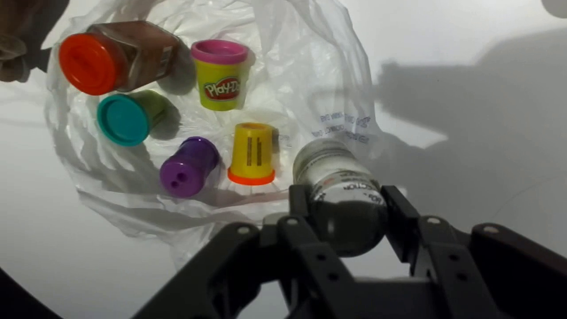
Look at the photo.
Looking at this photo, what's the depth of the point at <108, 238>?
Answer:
About 18.3 inches.
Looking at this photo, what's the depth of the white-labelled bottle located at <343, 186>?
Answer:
About 5.8 inches.
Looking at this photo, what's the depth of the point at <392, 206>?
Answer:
About 5.9 inches.
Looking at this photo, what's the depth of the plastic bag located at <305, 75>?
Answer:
About 11.5 inches.
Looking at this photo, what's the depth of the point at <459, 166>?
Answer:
About 13.5 inches.
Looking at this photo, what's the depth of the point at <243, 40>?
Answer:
About 12.3 inches.
